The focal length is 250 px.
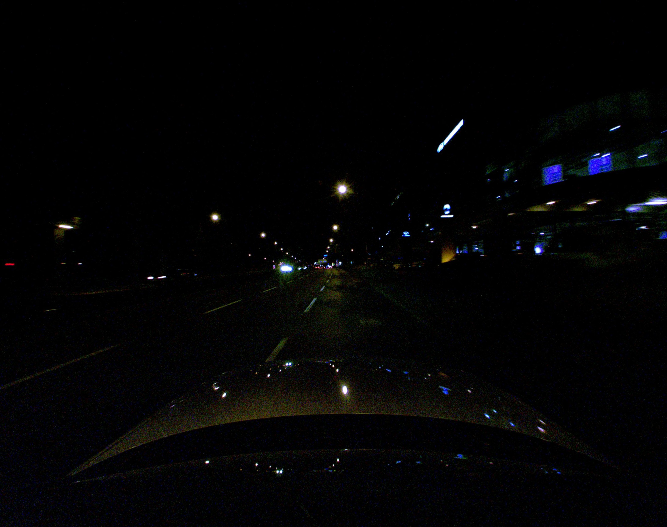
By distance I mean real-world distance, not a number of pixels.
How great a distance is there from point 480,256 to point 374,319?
1820 cm

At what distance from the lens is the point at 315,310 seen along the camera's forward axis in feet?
26.9

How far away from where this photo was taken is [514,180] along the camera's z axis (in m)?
5.00

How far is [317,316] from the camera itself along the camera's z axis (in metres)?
7.11

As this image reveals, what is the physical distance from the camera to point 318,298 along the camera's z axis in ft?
36.4

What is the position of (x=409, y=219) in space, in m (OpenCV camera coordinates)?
(6.28, -3.66, 21.91)

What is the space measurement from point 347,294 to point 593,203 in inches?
969

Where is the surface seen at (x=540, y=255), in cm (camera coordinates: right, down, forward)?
(929, -28, 1144)

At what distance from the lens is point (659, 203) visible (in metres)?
22.4

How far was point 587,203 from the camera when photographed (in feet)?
70.5

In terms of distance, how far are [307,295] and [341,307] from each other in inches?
143

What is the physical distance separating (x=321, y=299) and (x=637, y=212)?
35.9 m

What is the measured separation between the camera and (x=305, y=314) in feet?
25.0

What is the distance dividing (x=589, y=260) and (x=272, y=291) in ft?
47.1

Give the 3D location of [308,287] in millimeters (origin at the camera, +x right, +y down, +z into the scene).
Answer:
(-1900, 1604, 15984)

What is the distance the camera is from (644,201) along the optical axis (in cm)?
2145

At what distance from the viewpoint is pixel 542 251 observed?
11.7 metres
